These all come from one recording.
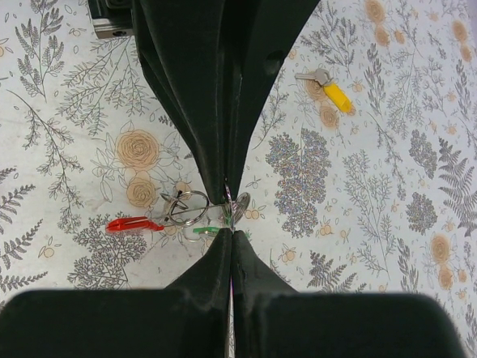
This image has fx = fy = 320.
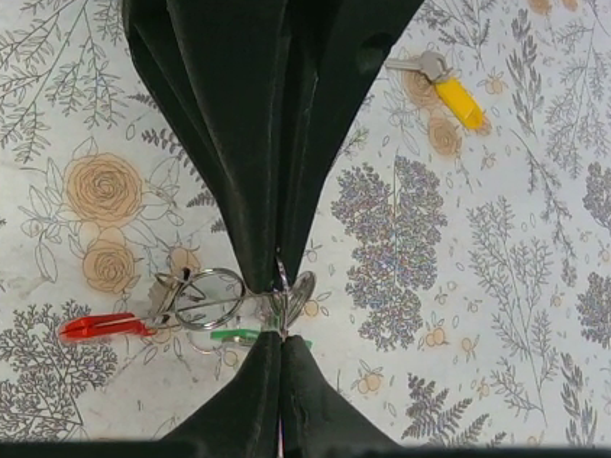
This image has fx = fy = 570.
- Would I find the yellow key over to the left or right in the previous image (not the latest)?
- right
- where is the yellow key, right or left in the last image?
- right
